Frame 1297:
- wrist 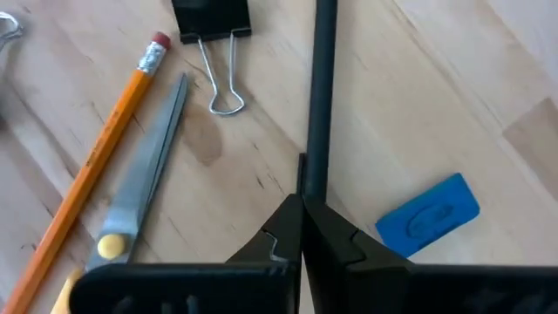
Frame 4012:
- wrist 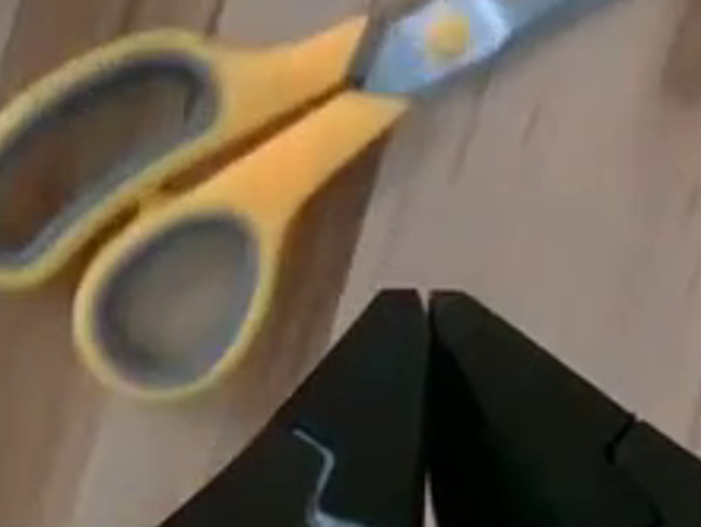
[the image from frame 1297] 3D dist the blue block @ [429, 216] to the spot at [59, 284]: 163 mm
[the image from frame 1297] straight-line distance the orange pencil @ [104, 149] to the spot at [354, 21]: 127 mm
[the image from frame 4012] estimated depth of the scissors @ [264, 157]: 222 mm
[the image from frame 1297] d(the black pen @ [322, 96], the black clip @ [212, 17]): 60 mm
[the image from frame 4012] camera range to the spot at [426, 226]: 236 mm
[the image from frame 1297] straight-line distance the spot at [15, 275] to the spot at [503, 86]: 236 mm
